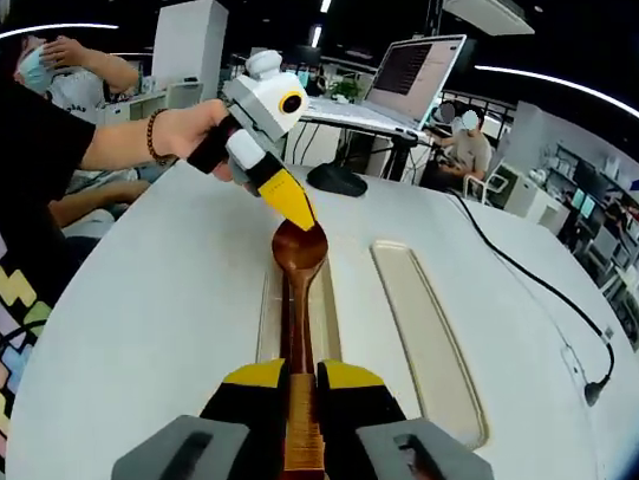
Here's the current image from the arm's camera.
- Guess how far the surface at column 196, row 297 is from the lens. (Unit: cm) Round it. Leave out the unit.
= 18
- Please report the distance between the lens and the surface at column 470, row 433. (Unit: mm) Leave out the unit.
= 118
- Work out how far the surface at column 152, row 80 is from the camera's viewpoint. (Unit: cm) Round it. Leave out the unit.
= 274
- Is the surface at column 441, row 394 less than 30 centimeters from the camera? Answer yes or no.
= Yes
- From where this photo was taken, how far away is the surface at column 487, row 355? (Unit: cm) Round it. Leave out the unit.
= 18
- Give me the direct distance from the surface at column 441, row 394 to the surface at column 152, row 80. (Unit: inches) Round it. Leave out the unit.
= 184
